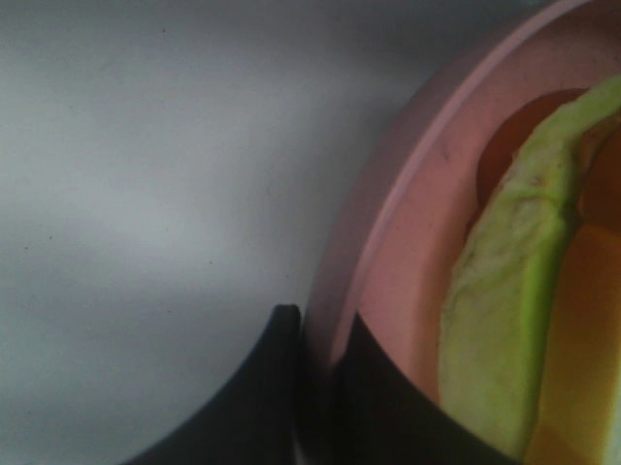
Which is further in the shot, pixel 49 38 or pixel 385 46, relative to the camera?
pixel 385 46

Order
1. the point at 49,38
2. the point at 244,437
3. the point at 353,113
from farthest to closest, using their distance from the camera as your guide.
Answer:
the point at 353,113 > the point at 49,38 > the point at 244,437

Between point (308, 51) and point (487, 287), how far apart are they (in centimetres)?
14.0

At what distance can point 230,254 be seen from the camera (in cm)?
22.9

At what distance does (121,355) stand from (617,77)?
0.21 m

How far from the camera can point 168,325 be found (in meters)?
0.22

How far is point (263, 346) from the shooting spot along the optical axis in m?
0.09

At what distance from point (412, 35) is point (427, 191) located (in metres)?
0.14

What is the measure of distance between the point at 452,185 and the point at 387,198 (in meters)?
0.06

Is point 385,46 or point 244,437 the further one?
point 385,46

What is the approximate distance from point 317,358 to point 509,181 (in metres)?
0.08

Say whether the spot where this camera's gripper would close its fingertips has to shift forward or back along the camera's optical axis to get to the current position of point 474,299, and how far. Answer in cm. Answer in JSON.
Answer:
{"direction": "forward", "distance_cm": 2.1}

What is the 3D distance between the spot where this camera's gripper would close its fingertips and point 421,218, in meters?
0.05

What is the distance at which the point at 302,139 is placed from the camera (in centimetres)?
23.5

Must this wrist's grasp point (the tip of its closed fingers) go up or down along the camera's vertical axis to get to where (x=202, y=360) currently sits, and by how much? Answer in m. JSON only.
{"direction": "down", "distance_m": 0.039}

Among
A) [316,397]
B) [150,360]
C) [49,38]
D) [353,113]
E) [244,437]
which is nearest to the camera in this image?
[244,437]

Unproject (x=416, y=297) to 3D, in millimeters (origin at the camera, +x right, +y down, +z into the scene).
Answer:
(31, 25, 144)

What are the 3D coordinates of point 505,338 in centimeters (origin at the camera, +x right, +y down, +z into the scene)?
(5.6, 3.6, 14.0)

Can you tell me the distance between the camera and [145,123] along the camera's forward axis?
20.0 cm

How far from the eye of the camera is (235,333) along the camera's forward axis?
23.8 cm

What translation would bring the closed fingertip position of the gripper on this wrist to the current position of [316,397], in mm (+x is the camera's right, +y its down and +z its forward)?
(1, 6, -22)

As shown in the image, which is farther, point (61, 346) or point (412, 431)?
point (61, 346)

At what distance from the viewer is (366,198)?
4.09 inches

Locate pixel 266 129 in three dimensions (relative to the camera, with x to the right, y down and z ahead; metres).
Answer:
(-0.020, -0.039, 0.225)

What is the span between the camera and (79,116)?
7.42 inches

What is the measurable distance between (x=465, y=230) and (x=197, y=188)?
120mm

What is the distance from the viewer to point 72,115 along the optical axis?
0.19 meters
